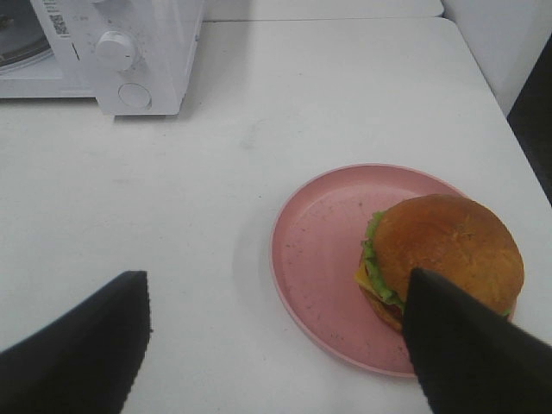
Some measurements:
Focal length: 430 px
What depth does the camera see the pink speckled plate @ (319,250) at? 40.3 cm
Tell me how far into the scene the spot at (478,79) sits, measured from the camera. 57.9 cm
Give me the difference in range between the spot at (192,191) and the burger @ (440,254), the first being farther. 16.4 cm
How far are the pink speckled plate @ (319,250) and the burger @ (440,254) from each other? 12.7 cm
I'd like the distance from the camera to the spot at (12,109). 55.8 cm
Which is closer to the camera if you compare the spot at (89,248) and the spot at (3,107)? the spot at (89,248)
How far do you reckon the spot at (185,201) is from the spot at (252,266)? 10.9 cm
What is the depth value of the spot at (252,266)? 40.1 cm
